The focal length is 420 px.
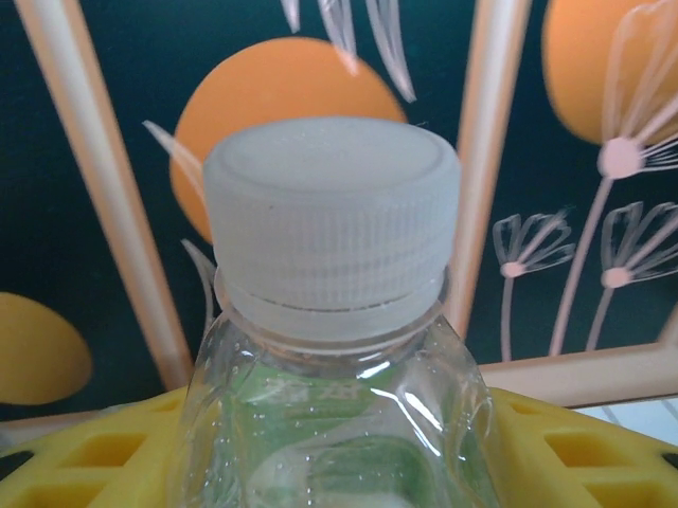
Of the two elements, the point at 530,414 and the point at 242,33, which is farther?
the point at 242,33

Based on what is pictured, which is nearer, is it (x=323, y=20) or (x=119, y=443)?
(x=119, y=443)

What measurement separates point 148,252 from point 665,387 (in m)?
0.794

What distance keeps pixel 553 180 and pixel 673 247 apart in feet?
0.700

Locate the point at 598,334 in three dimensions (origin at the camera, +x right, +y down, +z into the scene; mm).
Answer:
(368, 111, 586)

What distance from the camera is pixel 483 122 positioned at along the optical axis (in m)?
0.394

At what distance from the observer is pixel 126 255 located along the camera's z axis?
1.389 feet

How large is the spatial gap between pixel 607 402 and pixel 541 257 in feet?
1.116

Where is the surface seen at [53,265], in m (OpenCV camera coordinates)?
(-0.286, 0.009, 0.419)

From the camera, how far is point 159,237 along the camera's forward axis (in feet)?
1.368

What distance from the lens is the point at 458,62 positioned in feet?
1.187

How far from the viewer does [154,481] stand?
0.063m

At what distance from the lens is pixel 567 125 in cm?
40.6

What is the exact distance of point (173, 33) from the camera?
0.323 m

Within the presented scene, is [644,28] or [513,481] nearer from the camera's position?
[513,481]

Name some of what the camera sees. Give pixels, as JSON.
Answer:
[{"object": "clear plastic bottle", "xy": [333, 316]}]

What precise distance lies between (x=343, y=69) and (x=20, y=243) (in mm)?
348

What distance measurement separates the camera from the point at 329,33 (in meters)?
0.337
